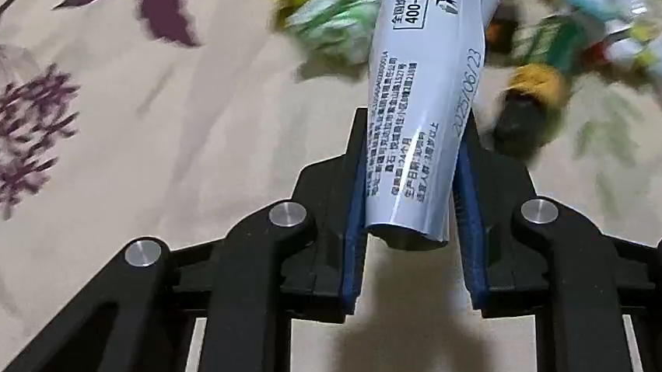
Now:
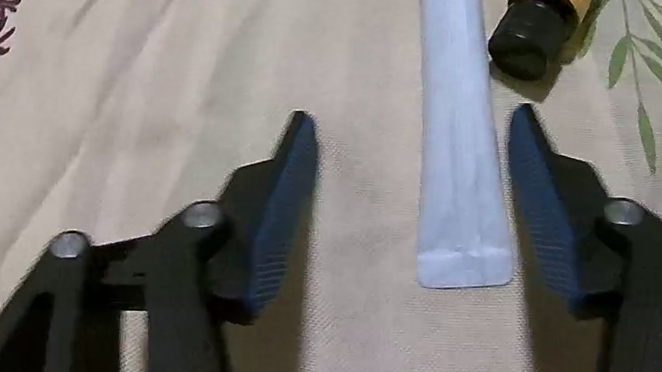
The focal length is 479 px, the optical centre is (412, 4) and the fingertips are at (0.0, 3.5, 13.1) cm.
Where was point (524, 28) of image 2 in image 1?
[514, 122]
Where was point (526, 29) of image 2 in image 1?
[516, 122]
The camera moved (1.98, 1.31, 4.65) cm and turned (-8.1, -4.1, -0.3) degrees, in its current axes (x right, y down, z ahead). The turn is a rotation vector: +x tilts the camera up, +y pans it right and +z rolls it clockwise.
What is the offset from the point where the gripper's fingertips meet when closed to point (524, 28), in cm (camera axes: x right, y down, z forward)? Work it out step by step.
Same point in image 1: (514, 122)
Lens distortion: too large to triangulate
Depth by eye ≈ 12.8 cm
Right of the camera = (x - centre x) * depth / focal length = (524 - 412) * 12.8 / 479 = 3.0 cm
Down from the camera = (y - centre y) * depth / focal length = (28 - 4) * 12.8 / 479 = 0.6 cm
Offset = (right, down, depth) - fingertips = (3.0, 0.6, 12.8) - (0.0, 3.5, 13.1) = (3.0, -2.9, -0.3) cm
If I closed now, would that point be between the fingertips? no
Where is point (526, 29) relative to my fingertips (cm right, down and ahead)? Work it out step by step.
Same point in image 1: (516, 122)
Lens distortion: too large to triangulate
Depth by eye ≈ 12.8 cm
Right of the camera = (x - centre x) * depth / focal length = (526 - 412) * 12.8 / 479 = 3.0 cm
Down from the camera = (y - centre y) * depth / focal length = (29 - 4) * 12.8 / 479 = 0.7 cm
Offset = (right, down, depth) - fingertips = (3.0, 0.7, 12.8) - (0.0, 3.5, 13.1) = (3.0, -2.8, -0.3) cm
If I closed now, would that point be between the fingertips? no
